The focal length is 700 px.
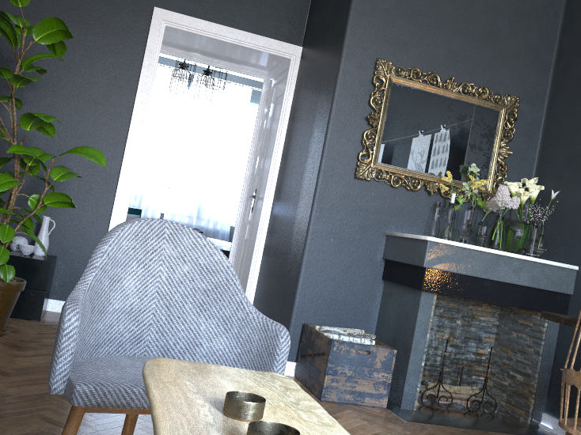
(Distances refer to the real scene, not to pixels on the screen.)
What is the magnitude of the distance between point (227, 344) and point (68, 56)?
353 centimetres

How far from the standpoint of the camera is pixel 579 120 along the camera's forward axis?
14.2 ft

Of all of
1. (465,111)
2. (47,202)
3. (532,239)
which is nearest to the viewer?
(47,202)

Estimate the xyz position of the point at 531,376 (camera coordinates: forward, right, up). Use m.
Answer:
(4.14, 1.44, -0.95)

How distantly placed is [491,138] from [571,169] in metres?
0.55

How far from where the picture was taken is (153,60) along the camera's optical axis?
16.8ft

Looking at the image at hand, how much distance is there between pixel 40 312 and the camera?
14.8 feet

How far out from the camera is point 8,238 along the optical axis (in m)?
3.81

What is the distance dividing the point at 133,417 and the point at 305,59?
3.66m

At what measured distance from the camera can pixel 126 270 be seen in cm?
206

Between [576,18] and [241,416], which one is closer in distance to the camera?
[241,416]

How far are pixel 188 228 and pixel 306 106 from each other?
113 inches

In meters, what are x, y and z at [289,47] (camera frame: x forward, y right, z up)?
(5.37, -0.01, 1.30)

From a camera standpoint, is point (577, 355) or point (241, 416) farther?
point (577, 355)

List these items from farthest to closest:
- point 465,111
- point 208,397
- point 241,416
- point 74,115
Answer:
point 74,115, point 465,111, point 208,397, point 241,416

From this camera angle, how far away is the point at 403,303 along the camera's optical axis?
410 centimetres

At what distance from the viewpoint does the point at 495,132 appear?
4.58 metres

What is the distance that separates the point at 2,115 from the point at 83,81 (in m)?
0.59

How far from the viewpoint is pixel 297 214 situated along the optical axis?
4.61 meters

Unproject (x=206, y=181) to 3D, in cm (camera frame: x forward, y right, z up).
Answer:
(980, -116, 50)

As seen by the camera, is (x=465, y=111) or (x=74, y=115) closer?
(x=465, y=111)

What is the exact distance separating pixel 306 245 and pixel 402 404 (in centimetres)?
109

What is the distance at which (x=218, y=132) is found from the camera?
986 centimetres
